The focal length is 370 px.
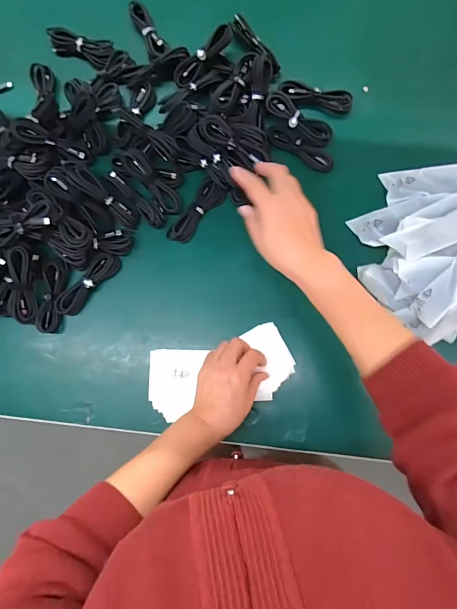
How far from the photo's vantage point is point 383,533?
0.697 ft

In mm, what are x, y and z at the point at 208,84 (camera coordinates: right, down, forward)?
(-31, -340, 572)

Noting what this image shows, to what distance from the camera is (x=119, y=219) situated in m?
0.553

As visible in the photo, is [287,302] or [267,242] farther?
[287,302]

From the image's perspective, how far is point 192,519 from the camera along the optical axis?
23.7 centimetres

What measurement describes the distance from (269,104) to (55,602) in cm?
61.9

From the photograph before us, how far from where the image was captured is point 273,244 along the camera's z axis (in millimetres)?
419

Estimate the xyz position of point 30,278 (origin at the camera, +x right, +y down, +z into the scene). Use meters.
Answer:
(-0.286, -0.038, 0.537)

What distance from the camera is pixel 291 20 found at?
2.794ft

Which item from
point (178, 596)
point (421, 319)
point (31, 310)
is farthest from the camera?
point (31, 310)

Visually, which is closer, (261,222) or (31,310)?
(261,222)

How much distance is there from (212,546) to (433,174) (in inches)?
21.70

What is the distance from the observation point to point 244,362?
1.540 ft

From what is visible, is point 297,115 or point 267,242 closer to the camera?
point 267,242

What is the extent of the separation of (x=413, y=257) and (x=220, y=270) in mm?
264

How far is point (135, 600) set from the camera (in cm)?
19.5

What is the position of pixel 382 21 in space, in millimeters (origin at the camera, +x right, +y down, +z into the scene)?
(315, -579, 759)

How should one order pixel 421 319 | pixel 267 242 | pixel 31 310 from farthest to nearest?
1. pixel 31 310
2. pixel 421 319
3. pixel 267 242

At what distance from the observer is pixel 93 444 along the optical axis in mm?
2645

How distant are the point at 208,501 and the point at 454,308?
0.383 meters

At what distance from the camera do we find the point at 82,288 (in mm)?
553

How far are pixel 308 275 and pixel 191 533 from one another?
0.271m

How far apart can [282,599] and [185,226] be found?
46.3 centimetres
